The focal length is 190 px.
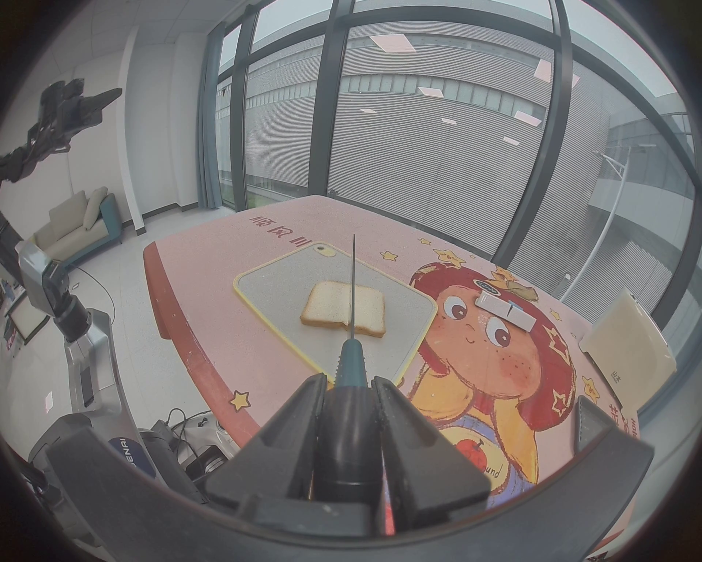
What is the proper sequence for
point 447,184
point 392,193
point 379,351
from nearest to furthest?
point 379,351, point 447,184, point 392,193

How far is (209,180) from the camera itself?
7.182ft

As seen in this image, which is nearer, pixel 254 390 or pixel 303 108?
pixel 254 390

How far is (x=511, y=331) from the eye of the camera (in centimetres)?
25.6

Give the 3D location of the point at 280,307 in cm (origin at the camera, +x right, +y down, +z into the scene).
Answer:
(-8.9, 3.4, 23.8)

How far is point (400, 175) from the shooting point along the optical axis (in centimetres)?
117.0

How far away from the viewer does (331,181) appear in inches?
59.03

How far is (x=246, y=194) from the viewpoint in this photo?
2.228 metres

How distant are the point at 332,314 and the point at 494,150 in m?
1.253

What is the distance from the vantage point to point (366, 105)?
1042mm

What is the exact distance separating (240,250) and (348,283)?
0.218m

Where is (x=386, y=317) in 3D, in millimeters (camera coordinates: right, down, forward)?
(50, 49, 250)

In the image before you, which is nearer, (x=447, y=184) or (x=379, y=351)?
(x=379, y=351)

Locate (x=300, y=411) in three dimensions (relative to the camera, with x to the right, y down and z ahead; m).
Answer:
(-0.018, 0.048, 0.060)

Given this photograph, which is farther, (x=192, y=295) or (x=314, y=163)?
(x=314, y=163)

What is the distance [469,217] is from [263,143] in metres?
2.153

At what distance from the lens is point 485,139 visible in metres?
0.773

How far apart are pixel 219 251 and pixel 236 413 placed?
0.971 feet

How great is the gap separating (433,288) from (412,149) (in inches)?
45.32

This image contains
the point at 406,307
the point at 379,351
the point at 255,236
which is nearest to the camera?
the point at 379,351

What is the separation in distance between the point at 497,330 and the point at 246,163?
2.815 meters

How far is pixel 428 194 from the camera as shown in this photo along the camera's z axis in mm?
1119

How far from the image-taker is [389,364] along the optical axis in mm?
194
